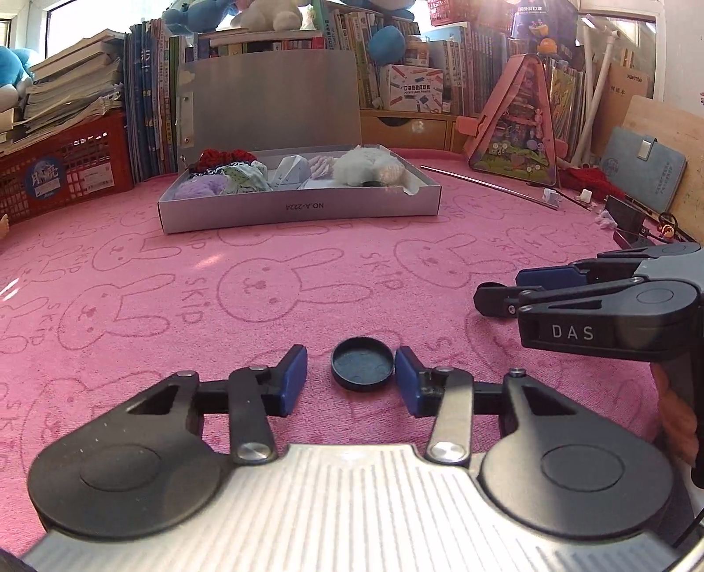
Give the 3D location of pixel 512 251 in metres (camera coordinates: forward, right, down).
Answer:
(0.292, 0.156, -0.024)

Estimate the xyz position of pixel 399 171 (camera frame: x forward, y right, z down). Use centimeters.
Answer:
(41.5, 6.3, -13.8)

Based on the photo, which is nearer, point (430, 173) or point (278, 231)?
point (278, 231)

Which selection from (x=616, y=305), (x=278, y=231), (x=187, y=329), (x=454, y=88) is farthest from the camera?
(x=454, y=88)

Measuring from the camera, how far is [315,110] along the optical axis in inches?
19.94

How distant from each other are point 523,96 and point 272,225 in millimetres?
493

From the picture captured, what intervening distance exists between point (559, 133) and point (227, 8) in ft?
2.60

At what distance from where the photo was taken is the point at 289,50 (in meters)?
0.47

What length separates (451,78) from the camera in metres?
0.57

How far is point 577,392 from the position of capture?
0.488 ft

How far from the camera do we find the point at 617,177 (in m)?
0.52

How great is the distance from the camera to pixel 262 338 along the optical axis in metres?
0.18

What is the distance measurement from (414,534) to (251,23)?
0.68 m

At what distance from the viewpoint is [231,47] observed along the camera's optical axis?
1.457ft

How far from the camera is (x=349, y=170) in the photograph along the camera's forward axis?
40.5cm

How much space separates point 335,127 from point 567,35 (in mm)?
703

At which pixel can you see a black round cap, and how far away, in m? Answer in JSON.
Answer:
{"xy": [362, 363], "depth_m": 0.165}

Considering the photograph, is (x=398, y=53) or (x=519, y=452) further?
(x=398, y=53)
